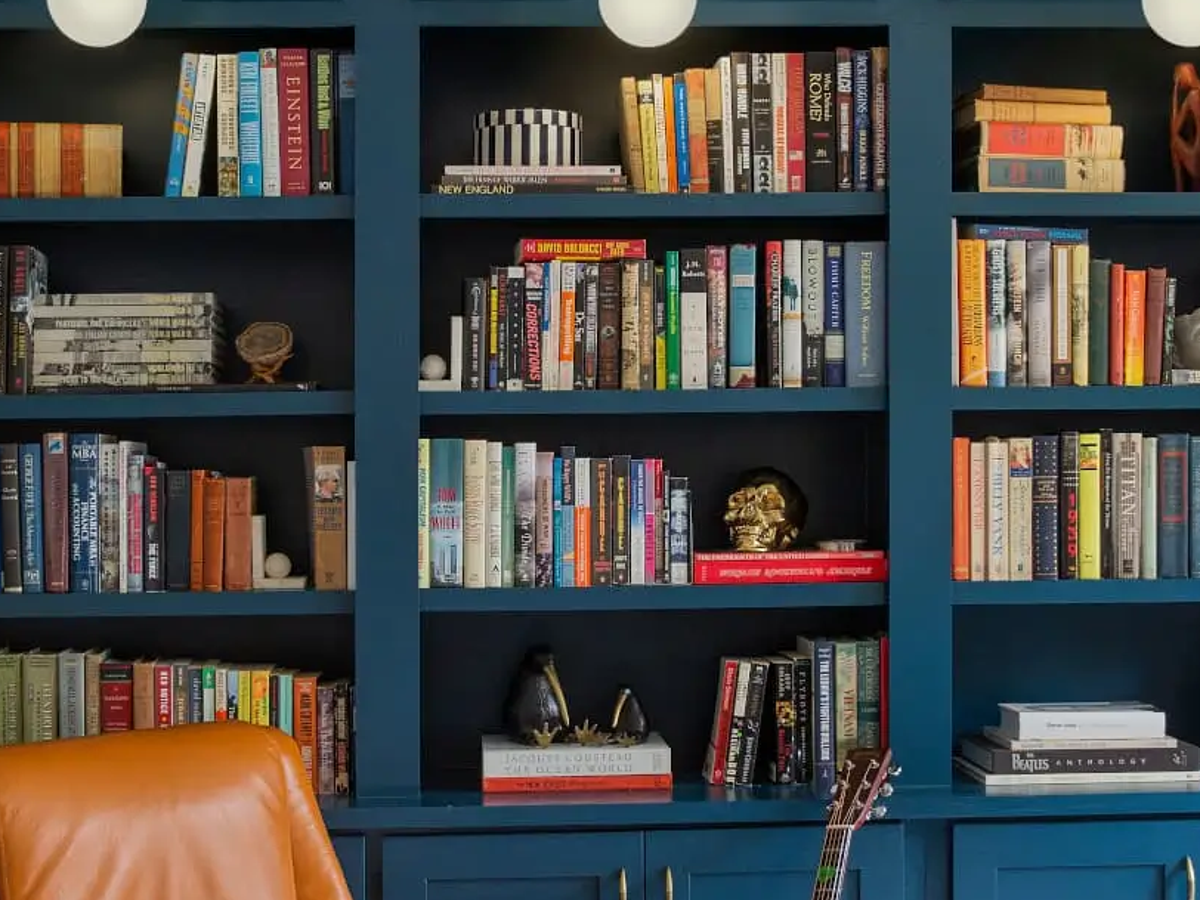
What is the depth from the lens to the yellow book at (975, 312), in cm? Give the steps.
Edges: (971, 237), (974, 387)
Real size parallel to the image plane ≈ 27.3 cm
Size in the image = √((974 − 971)² + (387 − 237)²) = 150 px
Focal length ≈ 2030 px
Depth = focal length × real size ÷ size in the image = 2030 × 27.3 ÷ 150 = 369.5 cm
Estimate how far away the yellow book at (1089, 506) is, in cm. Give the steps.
Edges: (1089, 432), (1089, 579)
Real size parallel to the image plane ≈ 26.7 cm
Size in the image = 579 − 432 = 147 px
Depth = focal length × real size ÷ size in the image = 2030 × 26.7 ÷ 147 = 368.7 cm
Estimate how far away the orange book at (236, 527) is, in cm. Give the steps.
Edges: (238, 476), (237, 591)
Real size parallel to the image plane ≈ 20.7 cm
Size in the image = √((238 − 237)² + (591 − 476)²) = 115 px
Depth = focal length × real size ÷ size in the image = 2030 × 20.7 ÷ 115 = 365.4 cm
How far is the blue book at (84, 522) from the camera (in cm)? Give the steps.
Edges: (85, 433), (84, 592)
Real size parallel to the image plane ≈ 28.4 cm
Size in the image = √((85 − 84)² + (592 − 433)²) = 159 px
Depth = focal length × real size ÷ size in the image = 2030 × 28.4 ÷ 159 = 362.6 cm
